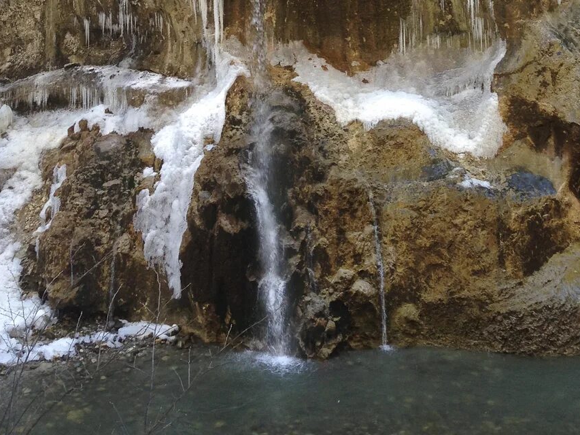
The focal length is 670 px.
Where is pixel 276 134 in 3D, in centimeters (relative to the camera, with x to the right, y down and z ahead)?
(-16, -96, 769)

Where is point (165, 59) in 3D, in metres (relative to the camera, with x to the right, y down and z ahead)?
(-1.72, -2.19, 9.34)

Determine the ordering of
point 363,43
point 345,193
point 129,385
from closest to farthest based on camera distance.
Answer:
point 129,385
point 345,193
point 363,43

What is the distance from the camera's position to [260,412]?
219 inches

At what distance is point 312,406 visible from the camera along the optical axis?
563 cm

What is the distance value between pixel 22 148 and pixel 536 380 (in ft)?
23.6

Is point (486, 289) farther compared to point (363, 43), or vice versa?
point (363, 43)

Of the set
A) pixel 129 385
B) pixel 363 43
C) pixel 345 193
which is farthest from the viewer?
pixel 363 43

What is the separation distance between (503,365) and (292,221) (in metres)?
2.63

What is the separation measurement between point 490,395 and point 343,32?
16.4 feet

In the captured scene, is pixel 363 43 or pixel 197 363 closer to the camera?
pixel 197 363

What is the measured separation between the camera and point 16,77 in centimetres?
1036

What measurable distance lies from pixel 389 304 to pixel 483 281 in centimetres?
100

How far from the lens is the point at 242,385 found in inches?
240

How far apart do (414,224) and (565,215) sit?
1561 millimetres

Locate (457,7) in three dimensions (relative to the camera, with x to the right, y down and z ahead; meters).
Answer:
(2.08, -2.61, 8.25)

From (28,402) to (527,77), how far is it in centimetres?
614

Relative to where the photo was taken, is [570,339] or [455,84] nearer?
[570,339]

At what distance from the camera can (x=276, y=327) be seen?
704cm

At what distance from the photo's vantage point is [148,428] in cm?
519

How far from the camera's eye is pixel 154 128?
8.48 m

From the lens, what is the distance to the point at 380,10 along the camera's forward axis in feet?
27.9

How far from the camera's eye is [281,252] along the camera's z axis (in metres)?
7.21
